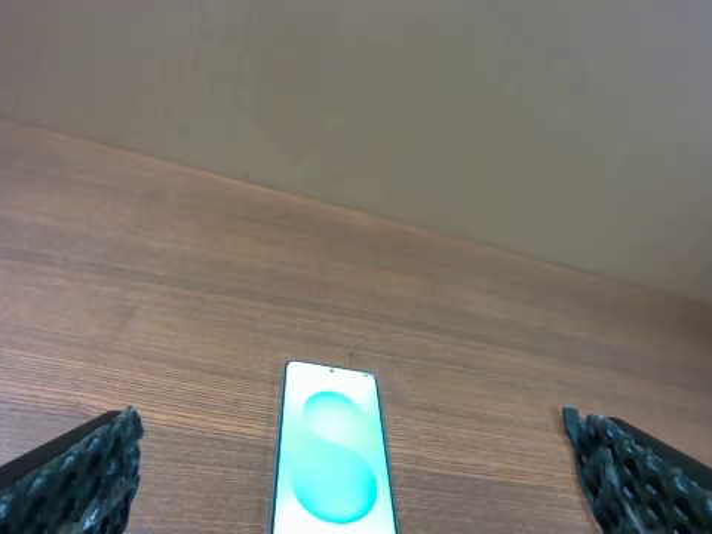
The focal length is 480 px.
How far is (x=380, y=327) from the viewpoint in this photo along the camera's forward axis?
1.404 ft

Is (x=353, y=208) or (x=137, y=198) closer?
(x=137, y=198)

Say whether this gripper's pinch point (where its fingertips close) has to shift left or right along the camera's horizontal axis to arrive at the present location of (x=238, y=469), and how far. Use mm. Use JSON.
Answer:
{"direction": "left", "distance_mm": 68}

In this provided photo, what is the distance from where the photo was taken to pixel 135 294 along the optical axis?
36.8 centimetres

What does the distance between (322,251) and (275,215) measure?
0.079 meters

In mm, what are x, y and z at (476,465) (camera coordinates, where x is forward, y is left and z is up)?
(325, -83, -135)

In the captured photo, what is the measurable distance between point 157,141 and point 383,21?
0.971ft

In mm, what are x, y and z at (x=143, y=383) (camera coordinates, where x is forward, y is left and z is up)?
(301, 132, -72)

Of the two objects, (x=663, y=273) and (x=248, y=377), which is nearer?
(x=248, y=377)

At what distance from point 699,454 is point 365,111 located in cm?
48.2

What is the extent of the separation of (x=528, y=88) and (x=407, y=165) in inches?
6.68

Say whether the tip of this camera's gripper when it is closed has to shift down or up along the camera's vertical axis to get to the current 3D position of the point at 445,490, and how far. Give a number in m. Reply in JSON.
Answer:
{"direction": "down", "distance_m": 0.107}

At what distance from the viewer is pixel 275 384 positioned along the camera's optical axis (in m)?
0.334

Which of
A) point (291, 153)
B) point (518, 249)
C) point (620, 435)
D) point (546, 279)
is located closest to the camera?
point (620, 435)

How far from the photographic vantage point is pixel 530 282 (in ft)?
1.996

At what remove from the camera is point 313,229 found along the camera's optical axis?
0.550 metres

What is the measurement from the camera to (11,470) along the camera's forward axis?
0.225 feet

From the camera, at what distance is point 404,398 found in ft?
1.183

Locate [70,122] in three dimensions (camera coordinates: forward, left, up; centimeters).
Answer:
(56.1, 33.0, 16.7)

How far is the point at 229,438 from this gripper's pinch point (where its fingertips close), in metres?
0.217

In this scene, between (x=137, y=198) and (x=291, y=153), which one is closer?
(x=137, y=198)

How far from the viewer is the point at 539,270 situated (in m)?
0.650

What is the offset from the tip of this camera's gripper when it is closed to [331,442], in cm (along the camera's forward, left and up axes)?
(20.2, 1.7, -7.5)

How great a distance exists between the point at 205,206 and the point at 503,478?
0.387 meters

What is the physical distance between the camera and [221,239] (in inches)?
18.61

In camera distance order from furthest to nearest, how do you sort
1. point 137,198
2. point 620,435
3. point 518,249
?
point 518,249
point 137,198
point 620,435

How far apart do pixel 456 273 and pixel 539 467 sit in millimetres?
263
